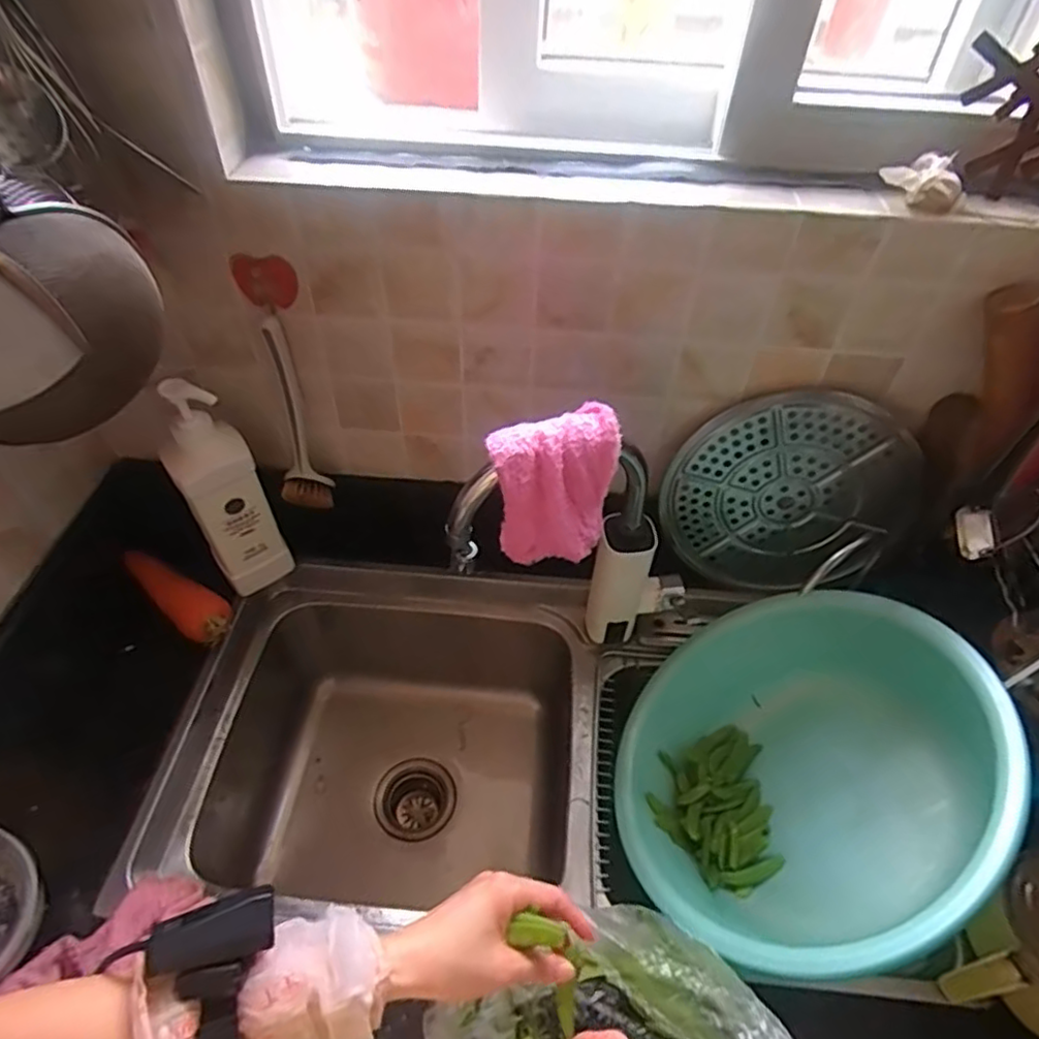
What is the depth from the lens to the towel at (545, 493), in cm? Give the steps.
Opposite edges: (578, 408), (578, 563)
Real size parallel to the image plane ≈ 13.5 cm
Size in pixels = 563 - 408 = 155 px
Focal length ≈ 670 px
Depth = focal length * real size / size in pixels = 670 * 13.5 / 155 = 58.4 cm
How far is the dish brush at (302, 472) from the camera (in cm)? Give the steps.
Opposite edges: (276, 314), (301, 506)
Real size parallel to the image plane ≈ 21.4 cm
Size in pixels = sqrt((301 - 276)^2 + (506 - 314)^2) = 194 px
Depth = focal length * real size / size in pixels = 670 * 21.4 / 194 = 73.9 cm
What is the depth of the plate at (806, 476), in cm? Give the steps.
Opposite edges: (659, 488), (919, 488)
Real size parallel to the image plane ≈ 30.4 cm
Size in pixels = 919 - 659 = 260 px
Depth = focal length * real size / size in pixels = 670 * 30.4 / 260 = 78.3 cm
